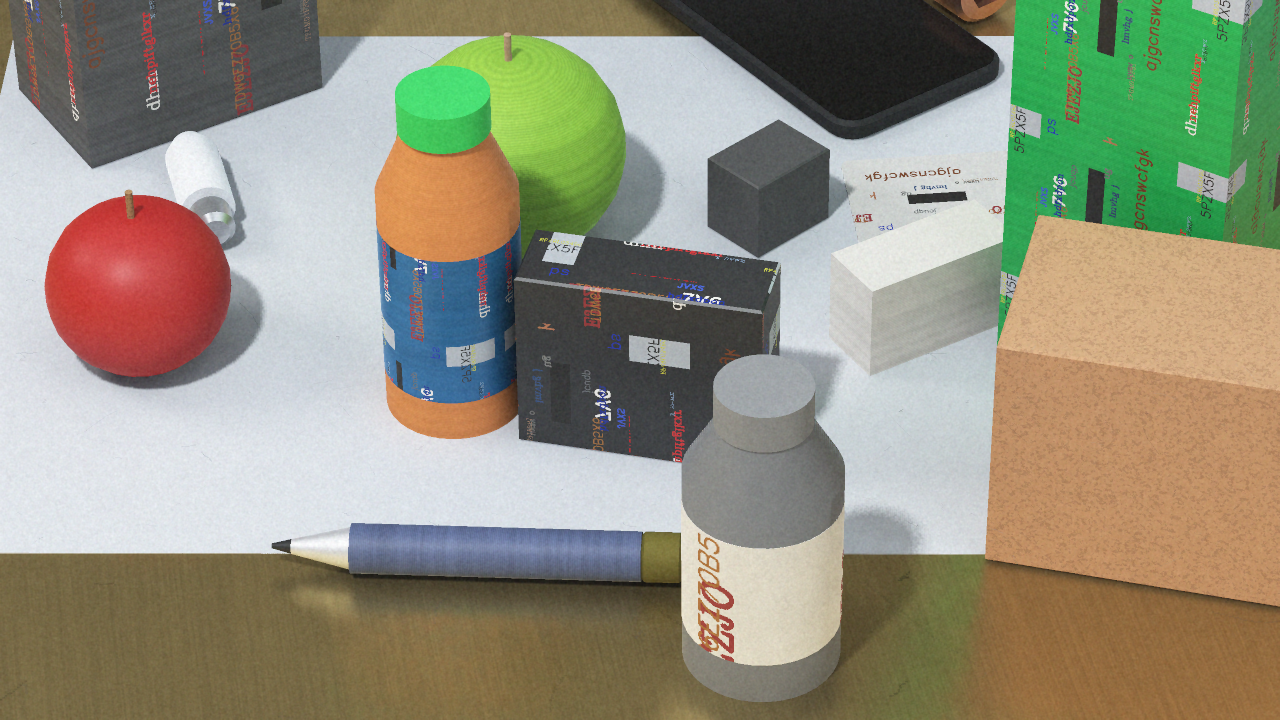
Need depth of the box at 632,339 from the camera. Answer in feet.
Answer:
The depth is 4.4 ft.
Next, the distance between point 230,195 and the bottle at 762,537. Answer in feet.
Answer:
I'd say 1.0 ft.
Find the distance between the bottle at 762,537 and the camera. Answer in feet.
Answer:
About 4.1 ft.
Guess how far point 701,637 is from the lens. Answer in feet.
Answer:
Point 701,637 sits about 4.2 ft away.
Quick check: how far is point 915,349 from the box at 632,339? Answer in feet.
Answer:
I get 0.4 ft.
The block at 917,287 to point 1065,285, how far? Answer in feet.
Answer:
About 0.3 ft, straight-line.
